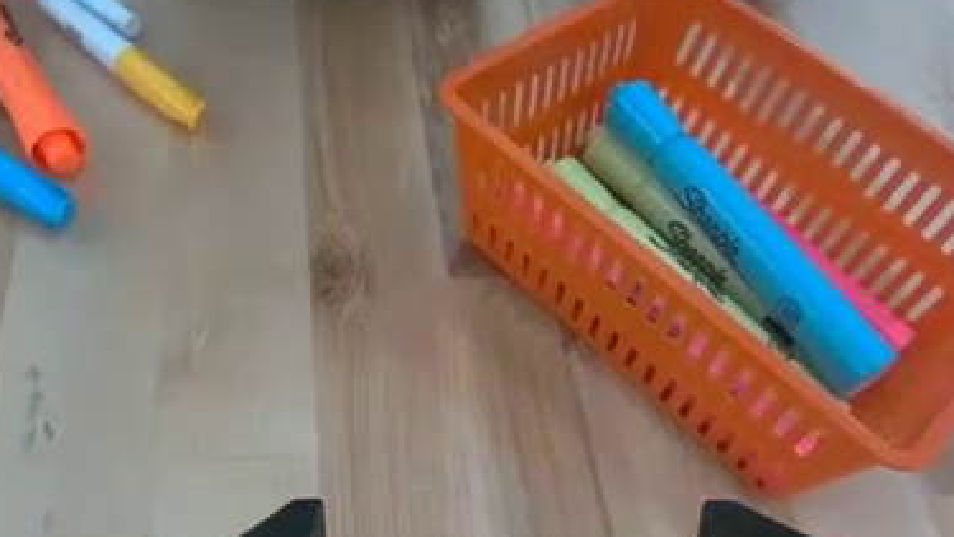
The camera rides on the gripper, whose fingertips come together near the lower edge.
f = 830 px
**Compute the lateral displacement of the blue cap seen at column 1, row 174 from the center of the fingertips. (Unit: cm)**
14.0 to the left

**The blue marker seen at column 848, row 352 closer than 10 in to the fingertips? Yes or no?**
yes

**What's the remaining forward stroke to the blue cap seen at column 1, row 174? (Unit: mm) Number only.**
153

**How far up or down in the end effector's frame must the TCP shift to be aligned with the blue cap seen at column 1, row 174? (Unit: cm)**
2.9 up

